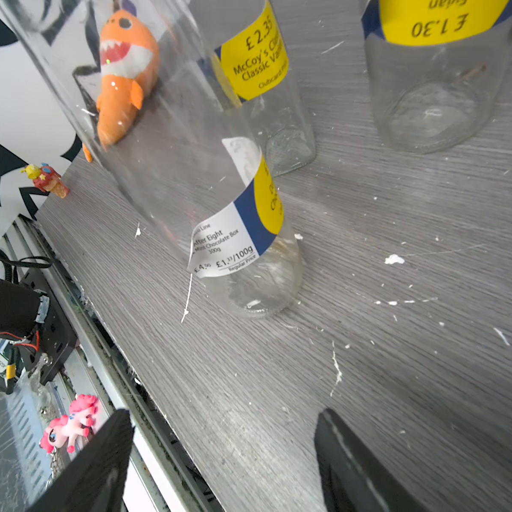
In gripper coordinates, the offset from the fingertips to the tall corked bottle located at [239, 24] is 0.4 cm right, 12.5 cm up and 13.2 cm forward.
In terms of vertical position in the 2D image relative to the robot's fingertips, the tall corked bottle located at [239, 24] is further up.
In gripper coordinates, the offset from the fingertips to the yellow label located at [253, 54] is 1.3 cm right, 11.3 cm up and 14.1 cm forward.
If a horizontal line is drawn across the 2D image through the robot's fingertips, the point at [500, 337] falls above it.
